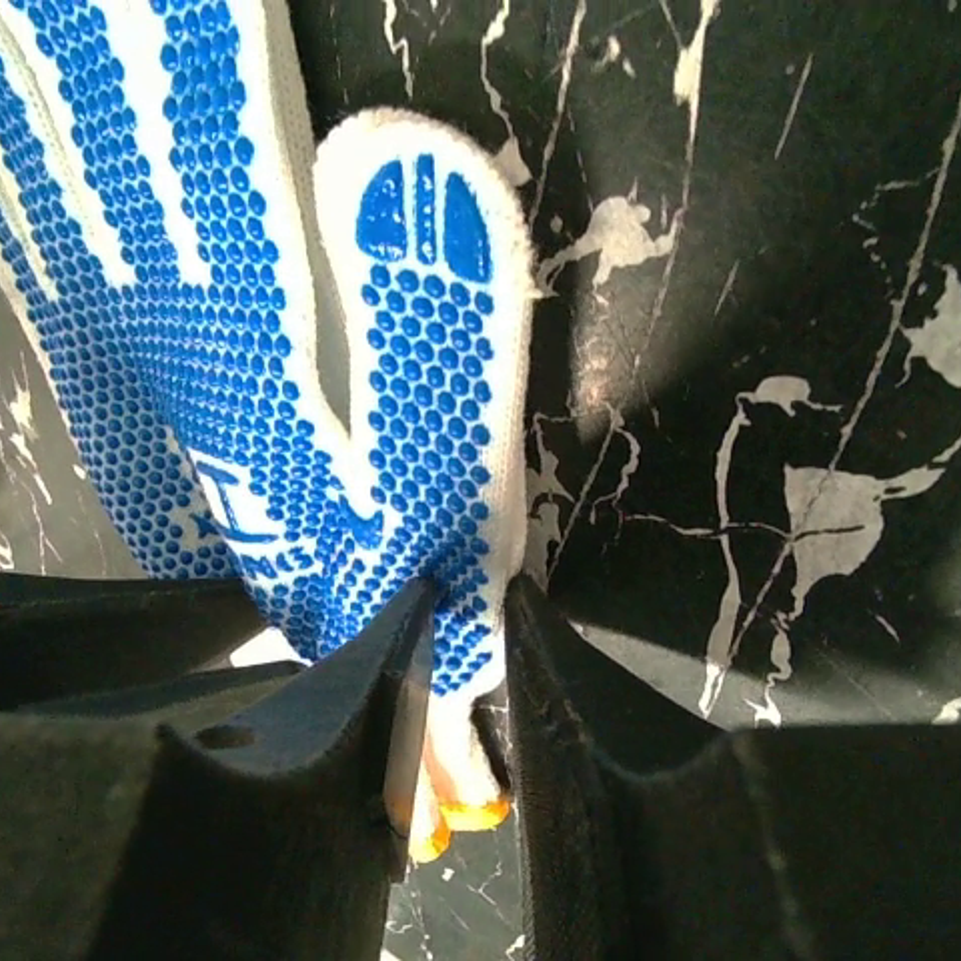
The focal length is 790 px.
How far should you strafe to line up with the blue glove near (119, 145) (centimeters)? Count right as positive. -5.8
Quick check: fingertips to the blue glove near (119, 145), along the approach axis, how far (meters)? 0.045
